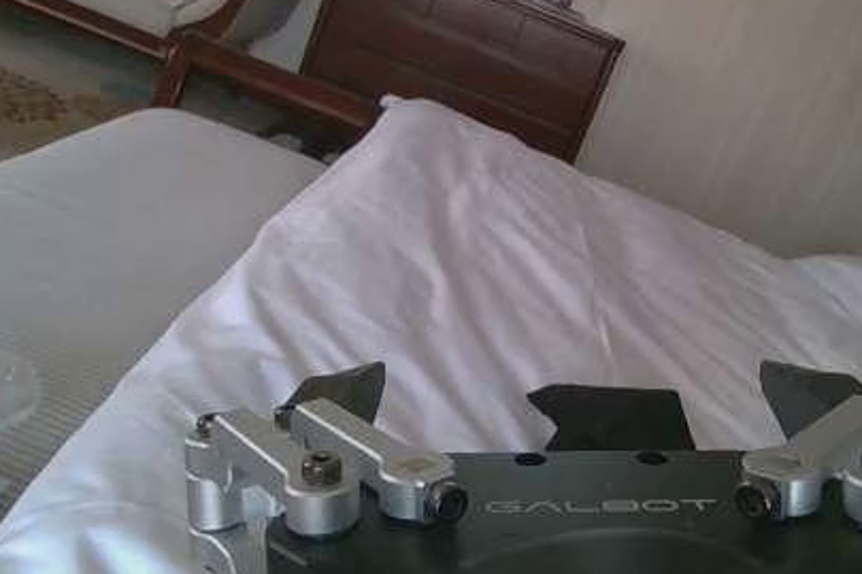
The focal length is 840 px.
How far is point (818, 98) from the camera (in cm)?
377.9
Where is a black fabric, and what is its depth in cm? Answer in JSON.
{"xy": [594, 415], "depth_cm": 73.4}
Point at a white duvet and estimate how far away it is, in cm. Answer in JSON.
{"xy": [452, 256], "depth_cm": 103.9}
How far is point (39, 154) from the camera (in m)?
1.28
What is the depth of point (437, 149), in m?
1.52
